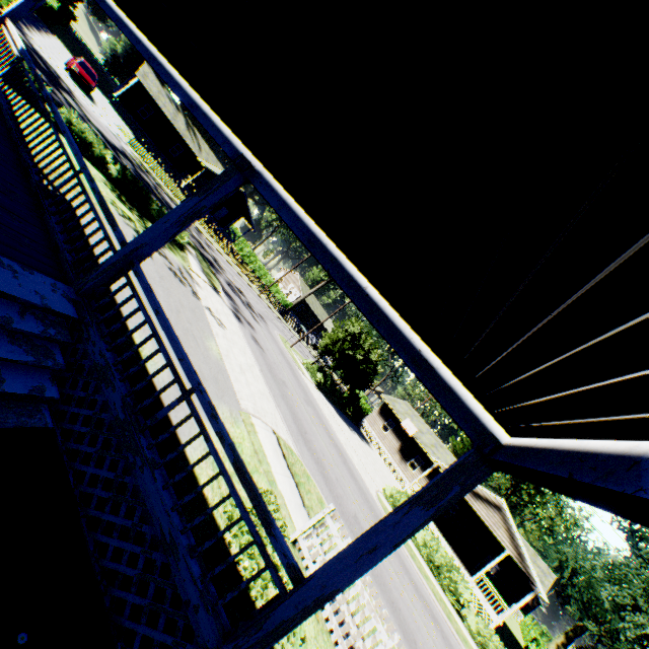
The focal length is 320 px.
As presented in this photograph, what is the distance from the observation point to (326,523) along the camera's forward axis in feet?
24.8

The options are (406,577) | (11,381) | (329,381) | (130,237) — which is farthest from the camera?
(329,381)

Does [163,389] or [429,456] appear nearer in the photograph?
[163,389]

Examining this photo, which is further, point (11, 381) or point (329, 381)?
point (329, 381)

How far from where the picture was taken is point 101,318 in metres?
4.73

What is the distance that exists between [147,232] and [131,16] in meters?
5.38

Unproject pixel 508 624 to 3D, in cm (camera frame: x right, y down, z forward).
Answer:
(2095, 3411, 3694)

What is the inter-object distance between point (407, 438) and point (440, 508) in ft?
118

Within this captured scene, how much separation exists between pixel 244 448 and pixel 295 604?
614 cm

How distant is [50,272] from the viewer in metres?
4.84

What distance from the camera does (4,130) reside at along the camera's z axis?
22.0 feet

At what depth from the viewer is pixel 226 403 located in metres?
9.76

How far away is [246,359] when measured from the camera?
48.4ft

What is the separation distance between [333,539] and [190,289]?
11584mm

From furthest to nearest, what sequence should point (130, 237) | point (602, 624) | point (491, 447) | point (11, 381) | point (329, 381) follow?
1. point (602, 624)
2. point (329, 381)
3. point (130, 237)
4. point (11, 381)
5. point (491, 447)

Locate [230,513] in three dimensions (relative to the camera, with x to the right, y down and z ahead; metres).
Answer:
(-1.84, 3.72, 6.38)

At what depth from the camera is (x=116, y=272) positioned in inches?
195

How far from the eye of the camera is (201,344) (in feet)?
36.8

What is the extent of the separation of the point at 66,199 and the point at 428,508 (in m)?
12.0

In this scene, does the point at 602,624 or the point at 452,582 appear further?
the point at 602,624

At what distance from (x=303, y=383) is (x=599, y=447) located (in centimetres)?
2330

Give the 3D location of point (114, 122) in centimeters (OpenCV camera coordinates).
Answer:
(-1963, -1887, 3027)

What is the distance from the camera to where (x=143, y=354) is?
24.6 feet
